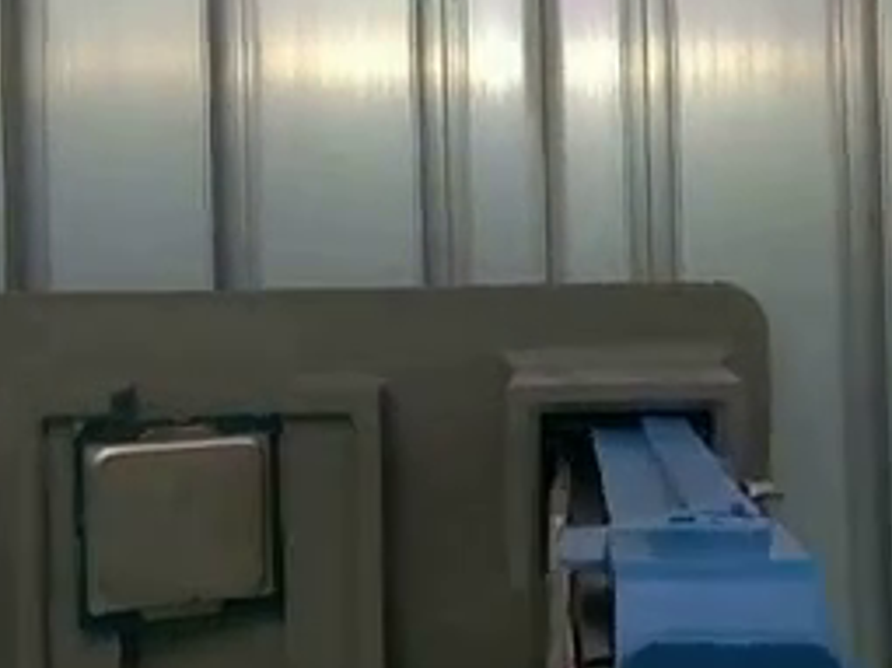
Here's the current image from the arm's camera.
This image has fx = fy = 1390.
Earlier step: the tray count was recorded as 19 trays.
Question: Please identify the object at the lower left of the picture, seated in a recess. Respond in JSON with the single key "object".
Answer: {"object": "processor chip"}

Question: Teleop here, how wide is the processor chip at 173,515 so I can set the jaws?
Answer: Around 3.3 centimeters

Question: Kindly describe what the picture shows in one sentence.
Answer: A dark fixture with two framed recesses stands before a ribbed metallic surface, with a square metal-topped chip in the left recess and a blue part extending from the right one.

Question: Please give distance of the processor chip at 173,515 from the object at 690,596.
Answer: Around 14.8 centimeters

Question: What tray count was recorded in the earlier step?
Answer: 19 trays

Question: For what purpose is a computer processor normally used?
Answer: Carrying out a computer's instructions

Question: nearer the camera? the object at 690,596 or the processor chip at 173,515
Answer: The object at 690,596

